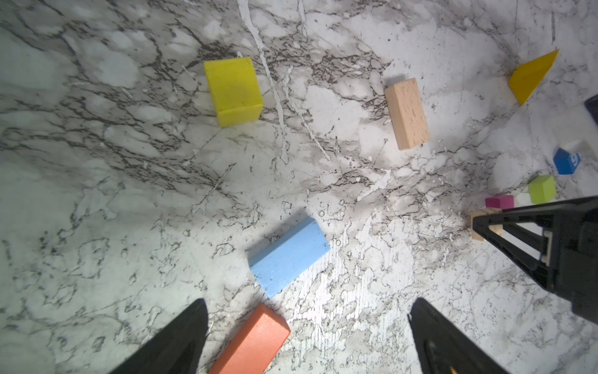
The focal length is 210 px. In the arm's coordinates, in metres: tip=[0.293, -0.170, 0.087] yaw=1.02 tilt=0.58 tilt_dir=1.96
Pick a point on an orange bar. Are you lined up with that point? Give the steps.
Orange bar: pixel (248, 356)
Spot straight below the gripper: (272, 264)
Gap right in the picture ≈ -0.019 m
Gap up in the picture ≈ -0.060 m
Picture right, in the arm's axes = (cos(yaw), sin(yaw)) = (cos(1.02), sin(1.02)) = (0.523, 0.852)
Picture up, in the arm's axes = (-sin(yaw), cos(yaw)) = (-0.852, 0.523)
Move = gap right · picture right + gap up · picture up = -0.019 · (0.523, 0.852) + (-0.060) · (-0.852, 0.523) = (0.041, -0.048) m
Goal = tip + move = (0.293, -0.170) + (0.041, -0.048) = (0.334, -0.218) m
Distance to move = √(0.041² + (-0.048)²) = 0.063 m
Lined up (within 0.02 m)? 0.063 ≥ 0.02, so no
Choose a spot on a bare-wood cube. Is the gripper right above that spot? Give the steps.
Bare-wood cube: pixel (403, 99)
Spot straight below the gripper: (272, 264)
Gap right in the picture ≈ 0.125 m
Gap up in the picture ≈ 0.133 m
Picture right, in the arm's axes = (cos(yaw), sin(yaw)) = (cos(1.02), sin(1.02)) = (0.523, 0.852)
Picture up, in the arm's axes = (-sin(yaw), cos(yaw)) = (-0.852, 0.523)
Move = gap right · picture right + gap up · picture up = 0.125 · (0.523, 0.852) + 0.133 · (-0.852, 0.523) = (-0.048, 0.176) m
Goal = tip + move = (0.293, -0.170) + (-0.048, 0.176) = (0.245, 0.006) m
Distance to move = √((-0.048)² + 0.176²) = 0.182 m
Lined up (within 0.02 m)? 0.182 ≥ 0.02, so no
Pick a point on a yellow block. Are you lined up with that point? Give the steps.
Yellow block: pixel (231, 75)
Spot straight below the gripper: (272, 264)
Gap right in the picture ≈ -0.029 m
Gap up in the picture ≈ 0.120 m
Picture right, in the arm's axes = (cos(yaw), sin(yaw)) = (cos(1.02), sin(1.02)) = (0.523, 0.852)
Picture up, in the arm's axes = (-sin(yaw), cos(yaw)) = (-0.852, 0.523)
Move = gap right · picture right + gap up · picture up = -0.029 · (0.523, 0.852) + 0.120 · (-0.852, 0.523) = (-0.117, 0.038) m
Goal = tip + move = (0.293, -0.170) + (-0.117, 0.038) = (0.176, -0.132) m
Distance to move = √((-0.117)² + 0.038²) = 0.123 m
Lined up (within 0.02 m)? 0.123 ≥ 0.02, so no
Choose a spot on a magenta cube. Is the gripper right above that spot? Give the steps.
Magenta cube: pixel (503, 201)
Spot straight below the gripper: (272, 264)
Gap right in the picture ≈ 0.280 m
Gap up in the picture ≈ 0.039 m
Picture right, in the arm's axes = (cos(yaw), sin(yaw)) = (cos(1.02), sin(1.02)) = (0.523, 0.852)
Picture up, in the arm's axes = (-sin(yaw), cos(yaw)) = (-0.852, 0.523)
Move = gap right · picture right + gap up · picture up = 0.280 · (0.523, 0.852) + 0.039 · (-0.852, 0.523) = (0.113, 0.259) m
Goal = tip + move = (0.293, -0.170) + (0.113, 0.259) = (0.406, 0.089) m
Distance to move = √(0.113² + 0.259²) = 0.283 m
Lined up (within 0.02 m)? 0.283 ≥ 0.02, so no
